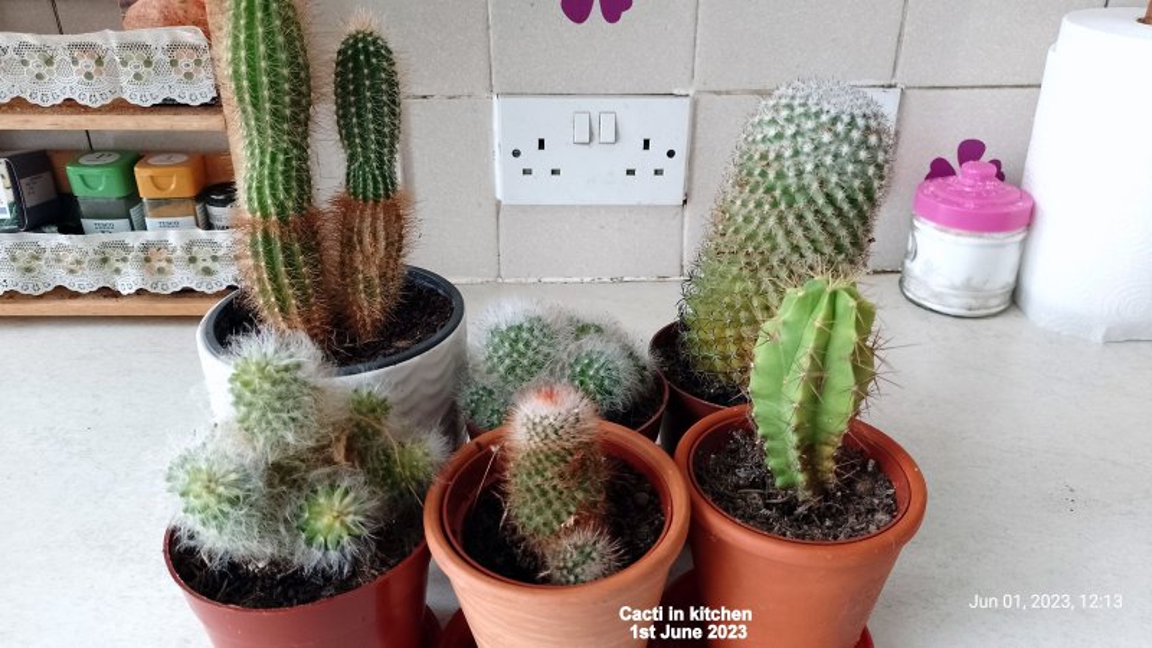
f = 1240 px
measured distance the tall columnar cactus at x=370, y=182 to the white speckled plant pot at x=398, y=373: 11.0 cm
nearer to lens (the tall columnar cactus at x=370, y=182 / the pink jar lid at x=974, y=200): the tall columnar cactus
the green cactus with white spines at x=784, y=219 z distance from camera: 68.9 cm
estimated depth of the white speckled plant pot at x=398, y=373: 69.9 cm
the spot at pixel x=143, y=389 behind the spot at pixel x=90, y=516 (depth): 12.7 cm
